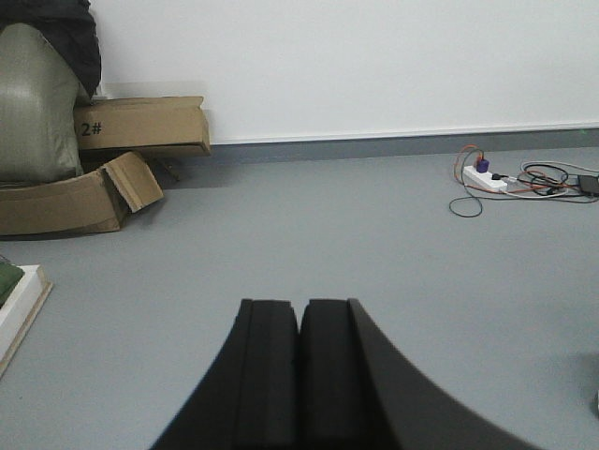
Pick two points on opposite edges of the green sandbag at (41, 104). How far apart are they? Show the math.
True size ≈ 55.2 cm
Edge pixels: (41, 35), (41, 182)
Size in the image = 182 - 35 = 147 px
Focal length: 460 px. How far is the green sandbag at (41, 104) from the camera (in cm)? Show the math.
Distance = focal length * true size / size in the image = 460 * 55.2 / 147 = 172.7 cm
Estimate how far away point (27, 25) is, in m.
1.69
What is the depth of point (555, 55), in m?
2.12
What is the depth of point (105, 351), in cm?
130.9
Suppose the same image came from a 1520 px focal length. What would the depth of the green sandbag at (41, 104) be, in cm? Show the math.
Distance = focal length * true size / size in the image = 1520 * 55.2 / 147 = 570.8 cm
